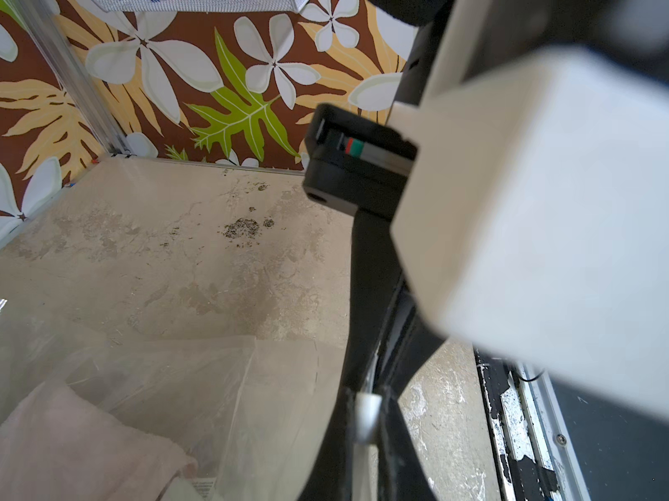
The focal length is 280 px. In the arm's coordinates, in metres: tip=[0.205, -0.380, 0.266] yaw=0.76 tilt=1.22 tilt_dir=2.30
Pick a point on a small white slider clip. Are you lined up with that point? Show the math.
Small white slider clip: at (367, 412)
Going straight down, the gripper lands at: (369, 404)
Offset right in the picture ≈ -0.001 m
Offset up in the picture ≈ -0.004 m
Picture right, in the arm's axes = (cos(yaw), sin(yaw)) = (cos(0.76), sin(0.76)) = (0.725, 0.689)
Picture up, in the arm's axes = (-sin(yaw), cos(yaw)) = (-0.689, 0.725)
Move = offset right × picture right + offset up × picture up = -0.001 × (0.725, 0.689) + (-0.004) × (-0.689, 0.725) = (0.002, -0.004) m
New position = tip + move = (0.205, -0.380) + (0.002, -0.004) = (0.207, -0.384) m
Length of the move = √(0.002² + (-0.004)²) = 0.004 m
Lined up (within 0.02 m)? 0.004 < 0.02, so yes
